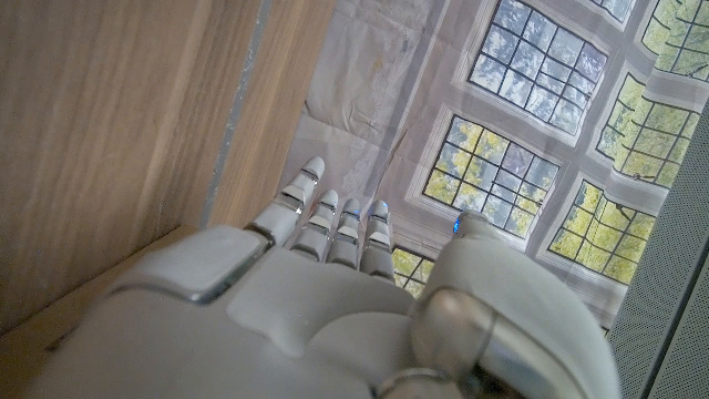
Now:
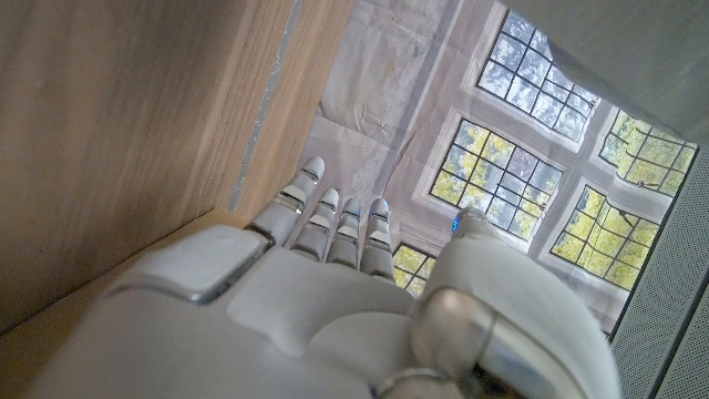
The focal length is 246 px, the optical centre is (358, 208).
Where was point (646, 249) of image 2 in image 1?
[643, 243]
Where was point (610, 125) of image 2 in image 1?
[607, 117]
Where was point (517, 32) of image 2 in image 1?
[509, 23]
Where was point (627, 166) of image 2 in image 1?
[623, 159]
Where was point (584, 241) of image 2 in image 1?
[582, 237]
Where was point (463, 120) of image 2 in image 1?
[455, 116]
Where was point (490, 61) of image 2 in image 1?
[481, 54]
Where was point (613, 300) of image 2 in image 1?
[612, 296]
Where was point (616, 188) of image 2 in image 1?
[613, 182]
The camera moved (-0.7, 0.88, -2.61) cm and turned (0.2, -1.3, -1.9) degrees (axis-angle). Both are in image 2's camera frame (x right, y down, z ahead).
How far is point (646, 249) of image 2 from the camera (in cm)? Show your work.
Match in image 1: (643, 243)
Lens distortion: small
With the camera's turn undone = (643, 243) rotated by (-0.2, 1.3, 1.9) degrees = (655, 255)
Parallax in x = 655 − 646 = 9 px, too small to triangulate
Depth ≈ 60.5 cm
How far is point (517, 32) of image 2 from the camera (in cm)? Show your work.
Match in image 1: (509, 23)
Lens distortion: small, but non-square pixels can throw off triangulation
Depth ≈ 50.5 cm
